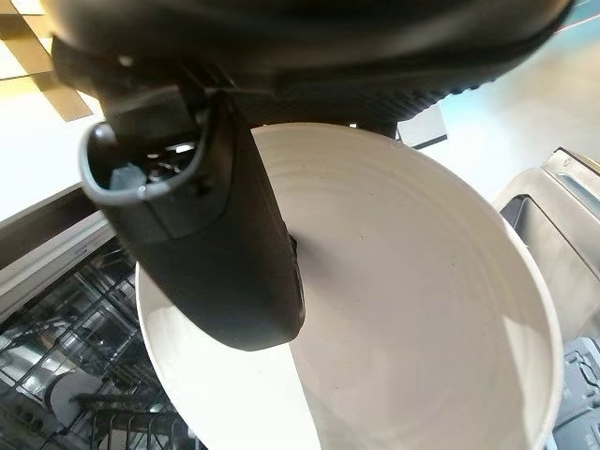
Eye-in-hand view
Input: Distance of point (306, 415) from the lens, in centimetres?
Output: 16.0cm
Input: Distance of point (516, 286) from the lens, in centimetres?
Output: 10.3cm
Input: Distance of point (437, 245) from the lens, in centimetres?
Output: 11.6cm
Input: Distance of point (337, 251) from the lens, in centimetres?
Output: 14.0cm
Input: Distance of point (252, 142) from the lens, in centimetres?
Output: 6.2cm
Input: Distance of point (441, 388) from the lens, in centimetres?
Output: 13.0cm
